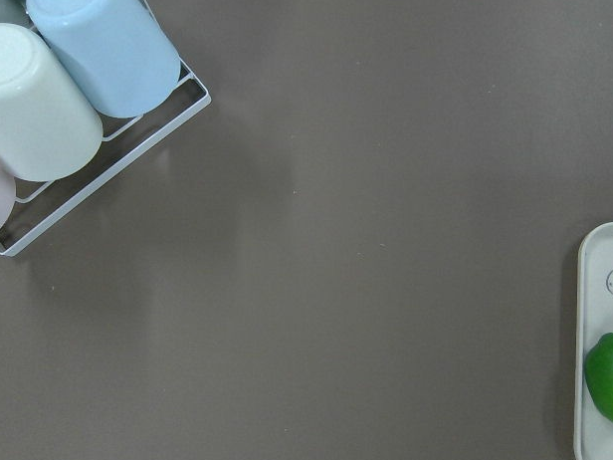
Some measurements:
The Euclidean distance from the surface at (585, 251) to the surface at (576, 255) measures 0.9 centimeters.
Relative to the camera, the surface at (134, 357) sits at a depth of 38.9 centimeters.
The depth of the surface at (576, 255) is 40.5 centimeters.
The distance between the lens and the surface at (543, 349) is 39.1 centimeters.
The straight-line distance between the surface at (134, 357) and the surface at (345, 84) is 30.7 centimeters.
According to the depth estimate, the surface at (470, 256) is 40.5 centimeters from the camera.
